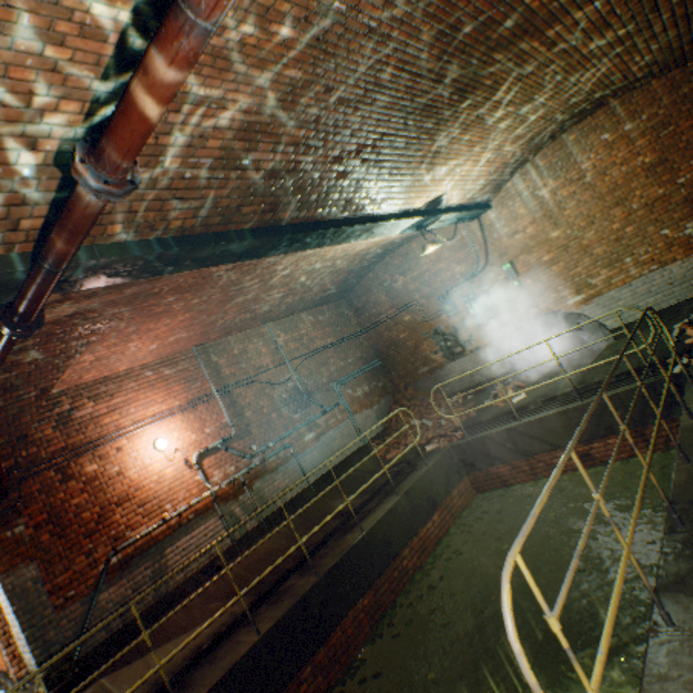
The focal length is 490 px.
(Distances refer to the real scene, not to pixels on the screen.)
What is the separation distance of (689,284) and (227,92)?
9812mm

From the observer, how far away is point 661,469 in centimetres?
896

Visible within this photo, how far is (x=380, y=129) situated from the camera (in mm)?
5510

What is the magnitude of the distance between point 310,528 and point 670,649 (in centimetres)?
697

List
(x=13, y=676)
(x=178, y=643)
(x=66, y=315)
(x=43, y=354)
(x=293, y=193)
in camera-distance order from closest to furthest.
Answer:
(x=293, y=193)
(x=66, y=315)
(x=43, y=354)
(x=178, y=643)
(x=13, y=676)

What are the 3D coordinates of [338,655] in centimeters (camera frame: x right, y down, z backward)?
(-15, 440, -718)

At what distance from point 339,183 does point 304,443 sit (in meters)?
6.82

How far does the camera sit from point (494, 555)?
10742 millimetres

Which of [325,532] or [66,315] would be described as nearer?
[66,315]

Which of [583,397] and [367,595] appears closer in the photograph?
[367,595]

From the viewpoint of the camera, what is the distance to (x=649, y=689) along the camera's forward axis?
3112 mm

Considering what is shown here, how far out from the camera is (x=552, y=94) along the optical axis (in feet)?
24.8

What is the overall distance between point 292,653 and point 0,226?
619 cm

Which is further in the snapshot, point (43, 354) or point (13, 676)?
point (13, 676)

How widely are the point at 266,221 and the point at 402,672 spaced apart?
711cm

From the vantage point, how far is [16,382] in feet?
21.0

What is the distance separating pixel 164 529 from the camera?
8.32m

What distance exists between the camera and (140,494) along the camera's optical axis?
825 centimetres

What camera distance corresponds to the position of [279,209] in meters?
5.55

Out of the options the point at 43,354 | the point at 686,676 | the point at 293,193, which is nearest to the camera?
the point at 686,676

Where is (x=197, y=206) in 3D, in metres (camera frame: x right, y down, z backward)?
(-1.42, -1.33, -4.50)

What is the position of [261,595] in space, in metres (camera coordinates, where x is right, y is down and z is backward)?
(-1.33, 3.78, -7.54)

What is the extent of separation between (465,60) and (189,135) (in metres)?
3.12
